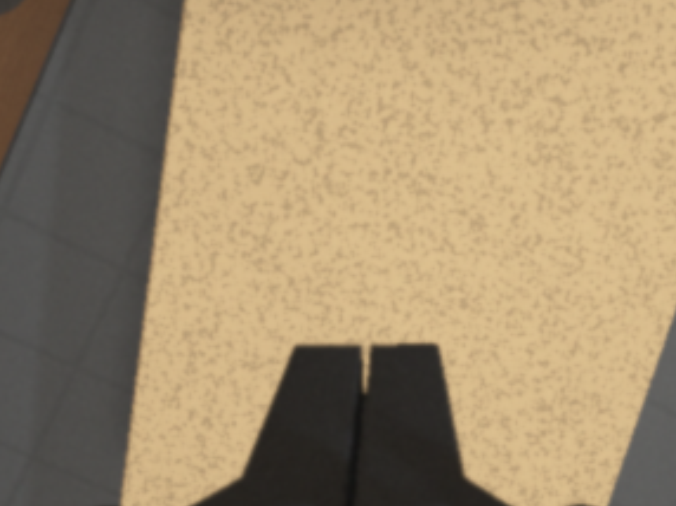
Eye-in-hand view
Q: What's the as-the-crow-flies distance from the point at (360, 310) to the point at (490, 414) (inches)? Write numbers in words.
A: two inches
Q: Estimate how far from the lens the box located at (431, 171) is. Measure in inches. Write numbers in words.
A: eight inches
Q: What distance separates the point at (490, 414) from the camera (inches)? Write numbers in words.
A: nine inches
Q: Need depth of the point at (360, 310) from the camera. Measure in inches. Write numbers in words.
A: nine inches
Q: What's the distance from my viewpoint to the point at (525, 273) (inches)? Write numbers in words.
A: nine inches
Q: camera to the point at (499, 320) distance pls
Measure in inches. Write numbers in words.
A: nine inches
